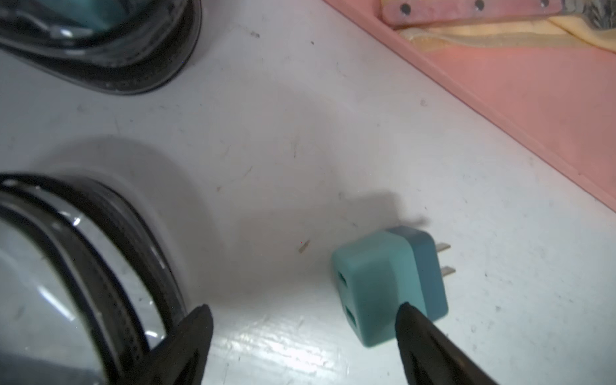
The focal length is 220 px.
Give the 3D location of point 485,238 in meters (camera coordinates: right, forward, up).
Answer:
(0.115, 0.147, -0.028)

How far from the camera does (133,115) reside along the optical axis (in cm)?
10.0

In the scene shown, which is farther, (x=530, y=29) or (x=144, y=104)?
(x=530, y=29)

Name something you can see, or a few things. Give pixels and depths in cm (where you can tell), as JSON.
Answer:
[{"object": "teal plug adapter", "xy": [389, 285], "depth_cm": 10.1}, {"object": "black clear-lidded case", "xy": [89, 271]}]

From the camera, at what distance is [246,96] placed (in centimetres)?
11.1

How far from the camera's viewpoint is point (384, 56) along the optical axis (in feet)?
0.42

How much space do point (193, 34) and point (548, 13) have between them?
202 millimetres

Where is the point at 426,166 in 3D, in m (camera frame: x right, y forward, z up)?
(0.071, 0.136, 0.015)

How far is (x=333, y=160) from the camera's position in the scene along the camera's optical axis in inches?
4.82

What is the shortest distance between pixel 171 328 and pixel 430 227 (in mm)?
147

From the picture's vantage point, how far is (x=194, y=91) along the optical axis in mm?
106

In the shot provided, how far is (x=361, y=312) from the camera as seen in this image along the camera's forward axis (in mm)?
99

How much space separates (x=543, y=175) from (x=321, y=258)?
16.6cm

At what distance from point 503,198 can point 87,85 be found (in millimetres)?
234

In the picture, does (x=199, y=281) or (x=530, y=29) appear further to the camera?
(x=530, y=29)

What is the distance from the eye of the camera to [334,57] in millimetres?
122

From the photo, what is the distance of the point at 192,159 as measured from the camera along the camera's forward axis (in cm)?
10.6
